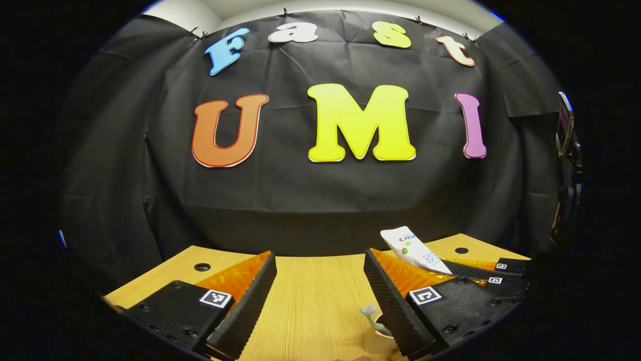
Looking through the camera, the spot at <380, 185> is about 19.3 inches away.
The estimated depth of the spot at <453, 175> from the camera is 19.2 inches.
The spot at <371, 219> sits 19.5 inches from the camera.
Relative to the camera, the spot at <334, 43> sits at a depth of 19.8 inches.
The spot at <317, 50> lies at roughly 19.7 inches from the camera.
